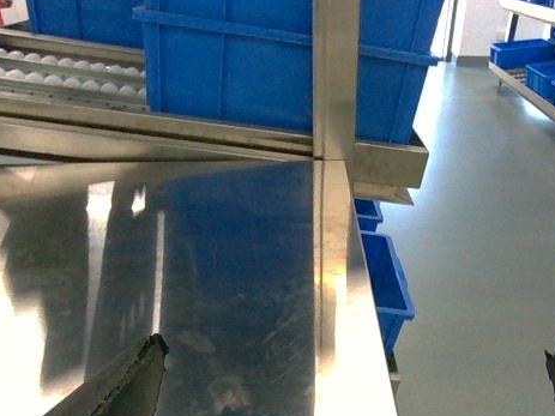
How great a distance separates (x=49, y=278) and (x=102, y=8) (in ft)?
3.023

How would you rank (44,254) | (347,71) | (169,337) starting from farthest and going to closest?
(347,71) > (44,254) > (169,337)

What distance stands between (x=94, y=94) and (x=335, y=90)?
509 millimetres

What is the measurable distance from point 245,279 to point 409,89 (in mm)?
473

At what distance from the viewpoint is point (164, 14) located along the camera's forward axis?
762 mm

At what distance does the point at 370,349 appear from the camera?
38.3cm

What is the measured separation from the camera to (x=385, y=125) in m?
0.815

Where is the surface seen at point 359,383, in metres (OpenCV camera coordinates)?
(0.061, 0.133, 0.352)

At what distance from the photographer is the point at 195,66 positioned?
2.636 feet

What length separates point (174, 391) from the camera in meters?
0.354

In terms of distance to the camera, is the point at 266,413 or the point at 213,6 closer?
the point at 266,413

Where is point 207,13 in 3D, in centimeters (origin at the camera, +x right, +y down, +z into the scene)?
(-10.6, -29.8, 76.6)

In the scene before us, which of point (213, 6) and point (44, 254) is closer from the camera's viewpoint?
point (44, 254)

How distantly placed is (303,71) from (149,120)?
10.33 inches

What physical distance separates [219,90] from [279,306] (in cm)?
48.2

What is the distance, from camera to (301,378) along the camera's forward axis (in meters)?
0.360

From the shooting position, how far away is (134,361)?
0.092 metres

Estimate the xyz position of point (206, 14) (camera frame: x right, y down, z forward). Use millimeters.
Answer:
(-108, -296, 766)

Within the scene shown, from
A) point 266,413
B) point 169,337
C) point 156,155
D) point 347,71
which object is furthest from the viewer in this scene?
point 156,155

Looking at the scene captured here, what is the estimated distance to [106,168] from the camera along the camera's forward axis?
76.4 centimetres

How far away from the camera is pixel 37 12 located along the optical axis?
1.219 m

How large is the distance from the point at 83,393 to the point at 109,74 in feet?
3.606

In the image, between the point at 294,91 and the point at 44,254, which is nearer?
the point at 44,254
